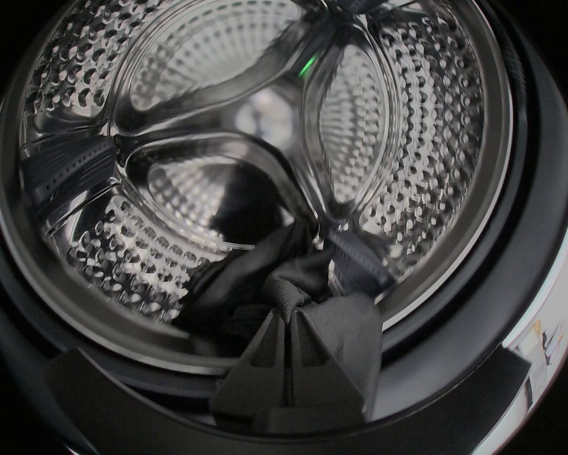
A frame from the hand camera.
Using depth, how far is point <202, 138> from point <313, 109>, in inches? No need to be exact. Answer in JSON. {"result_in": 6}
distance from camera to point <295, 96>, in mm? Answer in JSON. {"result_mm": 167}
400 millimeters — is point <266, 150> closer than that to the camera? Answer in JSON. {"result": true}
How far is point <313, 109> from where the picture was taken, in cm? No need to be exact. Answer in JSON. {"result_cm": 18}
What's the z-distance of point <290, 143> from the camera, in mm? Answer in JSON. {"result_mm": 206}
